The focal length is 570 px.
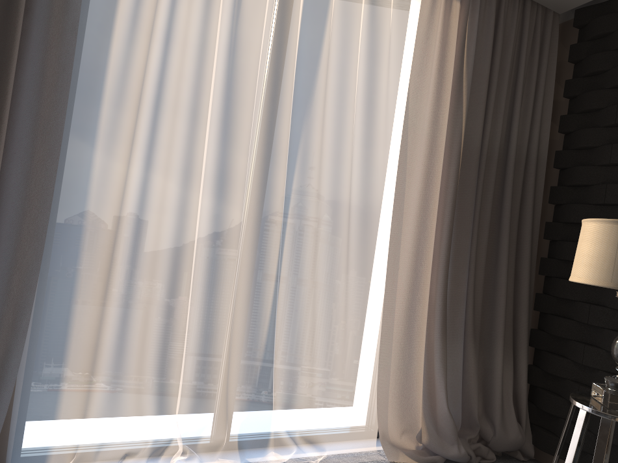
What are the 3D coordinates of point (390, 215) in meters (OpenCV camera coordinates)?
(0.40, -0.08, 2.78)

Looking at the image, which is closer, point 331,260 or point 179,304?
point 179,304

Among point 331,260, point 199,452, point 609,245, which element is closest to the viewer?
point 609,245

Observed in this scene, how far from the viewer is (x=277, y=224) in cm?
245

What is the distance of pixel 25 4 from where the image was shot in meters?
2.03

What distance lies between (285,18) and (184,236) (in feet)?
3.31

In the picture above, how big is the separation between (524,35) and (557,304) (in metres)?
1.48

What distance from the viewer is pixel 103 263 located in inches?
85.0

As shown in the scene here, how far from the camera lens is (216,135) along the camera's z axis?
2.40 metres

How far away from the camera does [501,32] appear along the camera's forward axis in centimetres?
296

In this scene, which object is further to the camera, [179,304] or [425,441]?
[425,441]

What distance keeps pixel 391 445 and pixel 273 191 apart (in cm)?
137

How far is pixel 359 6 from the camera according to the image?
8.48 ft

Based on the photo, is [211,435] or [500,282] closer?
[211,435]

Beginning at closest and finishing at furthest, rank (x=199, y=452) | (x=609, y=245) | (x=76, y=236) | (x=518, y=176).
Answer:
1. (x=609, y=245)
2. (x=76, y=236)
3. (x=199, y=452)
4. (x=518, y=176)

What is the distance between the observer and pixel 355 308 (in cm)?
275

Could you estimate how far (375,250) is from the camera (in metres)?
2.73

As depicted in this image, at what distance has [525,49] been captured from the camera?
303 centimetres

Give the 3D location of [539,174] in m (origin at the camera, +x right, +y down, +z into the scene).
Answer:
(1.30, -0.32, 3.14)

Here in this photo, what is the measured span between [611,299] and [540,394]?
0.67 meters

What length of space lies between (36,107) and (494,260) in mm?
2235

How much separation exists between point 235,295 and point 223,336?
19 cm

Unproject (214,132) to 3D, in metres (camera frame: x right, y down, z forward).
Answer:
(-0.38, -0.41, 2.40)
